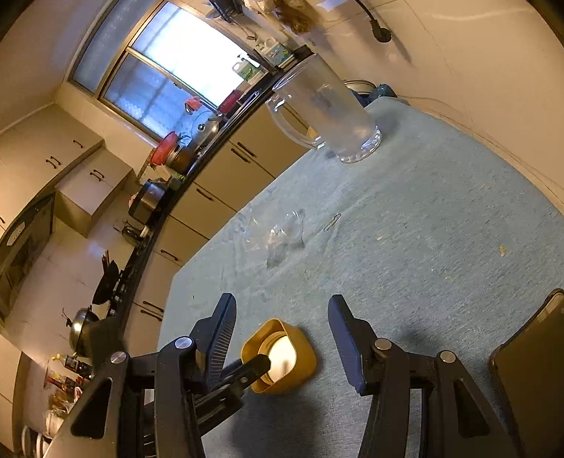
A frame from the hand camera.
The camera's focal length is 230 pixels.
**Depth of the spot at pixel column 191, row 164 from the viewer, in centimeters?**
164.5 cm

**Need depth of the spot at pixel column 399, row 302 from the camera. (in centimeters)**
16.0 cm

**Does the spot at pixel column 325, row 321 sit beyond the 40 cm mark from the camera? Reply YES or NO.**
NO

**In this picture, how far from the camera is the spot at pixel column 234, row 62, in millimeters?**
1415 mm

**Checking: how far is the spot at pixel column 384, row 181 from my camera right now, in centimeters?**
24.4 cm

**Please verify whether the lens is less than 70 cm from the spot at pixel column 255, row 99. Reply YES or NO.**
NO

